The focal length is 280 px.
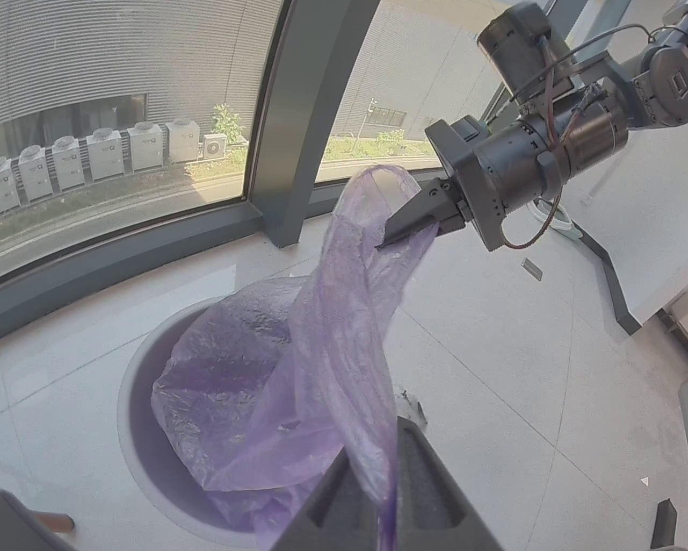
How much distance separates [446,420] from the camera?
1.643ft

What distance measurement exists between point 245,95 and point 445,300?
0.71 m

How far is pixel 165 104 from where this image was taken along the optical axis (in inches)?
16.89

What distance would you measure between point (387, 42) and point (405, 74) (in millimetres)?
168

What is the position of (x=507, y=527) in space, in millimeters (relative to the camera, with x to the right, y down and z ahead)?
(294, 481, 358)

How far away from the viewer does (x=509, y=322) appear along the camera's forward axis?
79.3 cm

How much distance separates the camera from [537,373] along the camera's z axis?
26.34 inches

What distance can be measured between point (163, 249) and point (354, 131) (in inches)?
26.12

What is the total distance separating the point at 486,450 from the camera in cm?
47.1

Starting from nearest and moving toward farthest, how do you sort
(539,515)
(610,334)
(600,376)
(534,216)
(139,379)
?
(139,379) → (539,515) → (600,376) → (610,334) → (534,216)

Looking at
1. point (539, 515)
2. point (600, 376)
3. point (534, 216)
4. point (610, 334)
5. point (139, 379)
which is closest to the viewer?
point (139, 379)

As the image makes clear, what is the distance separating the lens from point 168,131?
18.53 inches

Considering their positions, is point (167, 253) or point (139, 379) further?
point (167, 253)

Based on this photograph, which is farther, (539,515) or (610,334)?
(610,334)

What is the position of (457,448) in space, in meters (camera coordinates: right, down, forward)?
(0.213, 0.338, 0.461)

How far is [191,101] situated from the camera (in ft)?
1.50

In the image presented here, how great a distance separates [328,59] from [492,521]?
87.0 centimetres

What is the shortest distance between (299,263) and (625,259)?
98.62 inches

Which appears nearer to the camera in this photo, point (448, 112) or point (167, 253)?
point (167, 253)

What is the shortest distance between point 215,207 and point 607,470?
1.29 m

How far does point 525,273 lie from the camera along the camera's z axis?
1.08 m

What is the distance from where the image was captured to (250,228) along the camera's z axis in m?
0.68

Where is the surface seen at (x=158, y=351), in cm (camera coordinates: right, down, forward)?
(-16.9, 6.7, 22.6)
